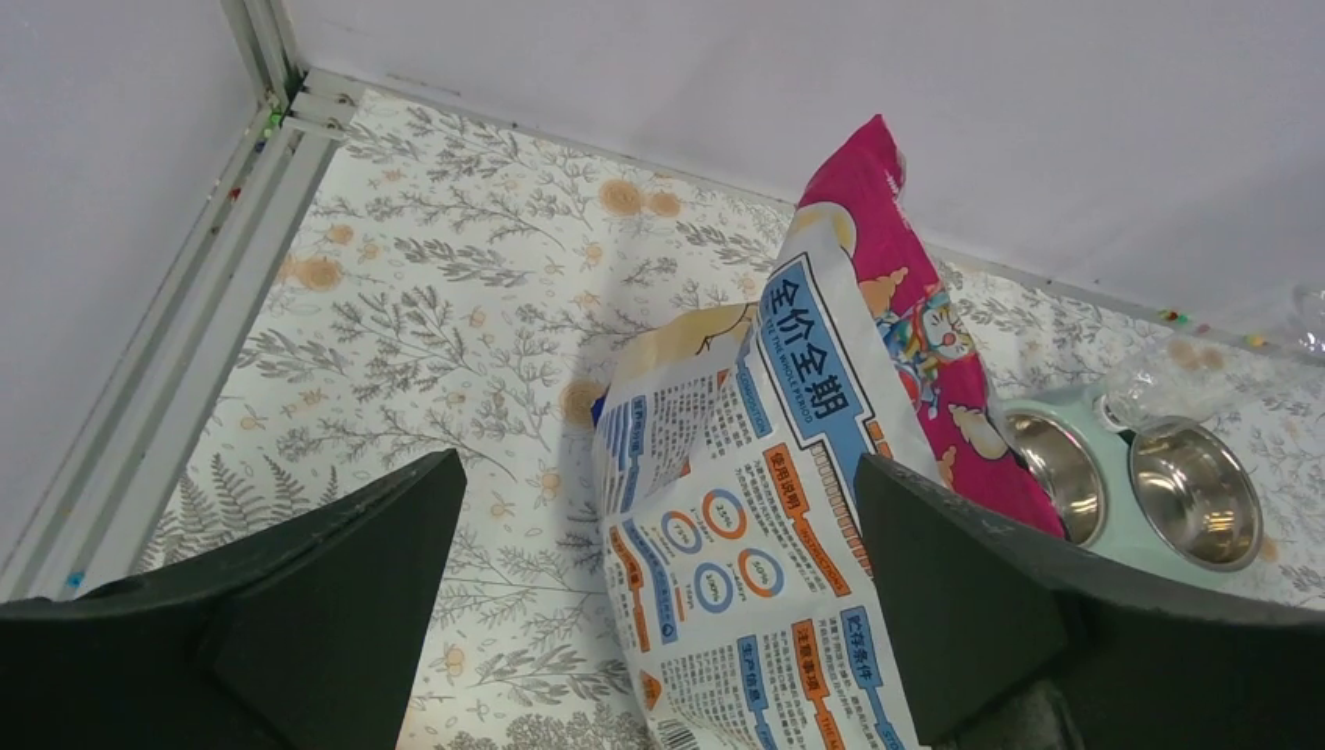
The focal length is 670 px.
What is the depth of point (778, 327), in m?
0.294
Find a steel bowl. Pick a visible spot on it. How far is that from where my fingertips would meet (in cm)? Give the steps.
Where the fingertips would meet: at (655, 467), depth ≈ 14.9 cm
Steel bowl: at (1194, 488), depth ≈ 59.6 cm
Ahead = object depth - fingertip depth = 59.6 - 14.9 = 44.7 cm
Right of the fingertips ≈ 47.7 cm
Down from the fingertips ≈ 7.7 cm
Total distance = √(ahead² + right² + down²) = √(44.7² + 47.7² + 7.7²) = 65.8 cm
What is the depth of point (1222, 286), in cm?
69.3
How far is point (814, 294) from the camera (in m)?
0.286
